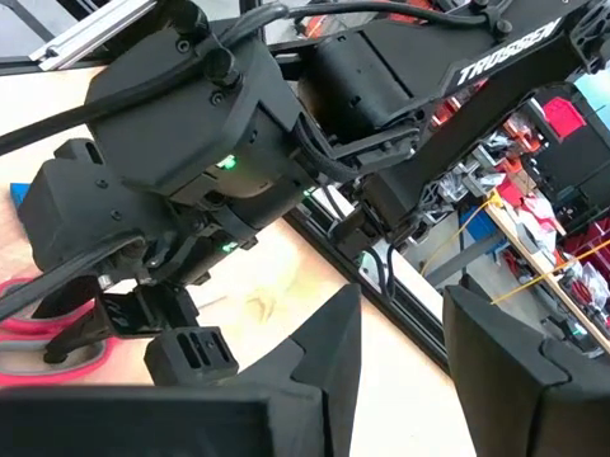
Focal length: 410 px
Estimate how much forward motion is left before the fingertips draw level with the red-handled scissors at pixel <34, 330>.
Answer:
Roughly 124 mm.
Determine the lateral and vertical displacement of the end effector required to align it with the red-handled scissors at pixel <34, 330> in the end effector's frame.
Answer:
219 mm left and 96 mm down, then it's aligned.
